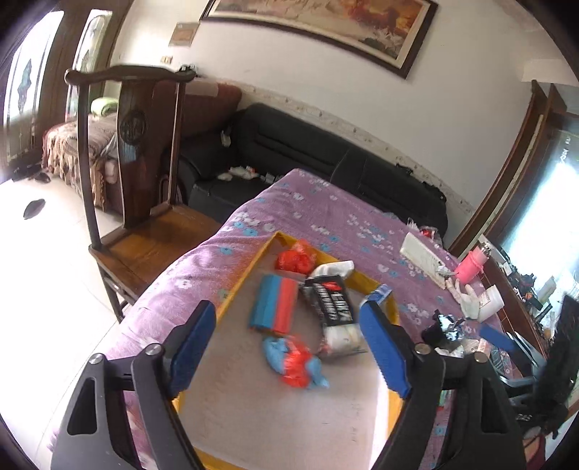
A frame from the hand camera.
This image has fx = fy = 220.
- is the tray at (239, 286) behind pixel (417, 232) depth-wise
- nope
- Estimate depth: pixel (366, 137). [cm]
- 155.4 cm
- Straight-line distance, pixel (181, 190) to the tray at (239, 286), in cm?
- 117.2 cm
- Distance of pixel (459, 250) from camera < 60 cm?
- nope
